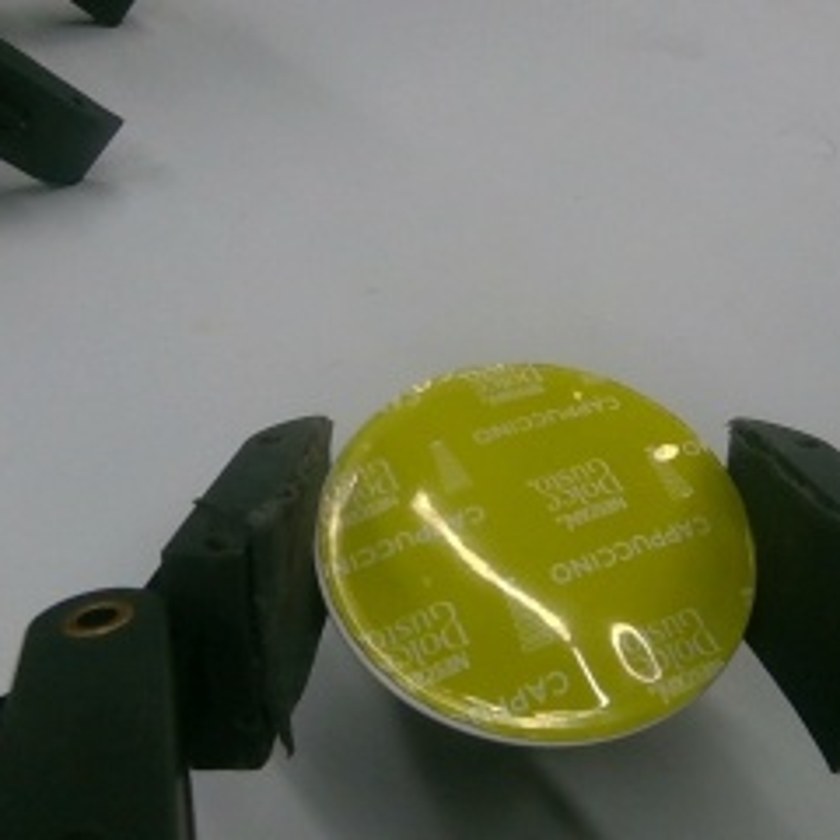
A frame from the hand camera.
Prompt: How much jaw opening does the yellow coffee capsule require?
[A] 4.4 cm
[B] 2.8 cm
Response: [A] 4.4 cm

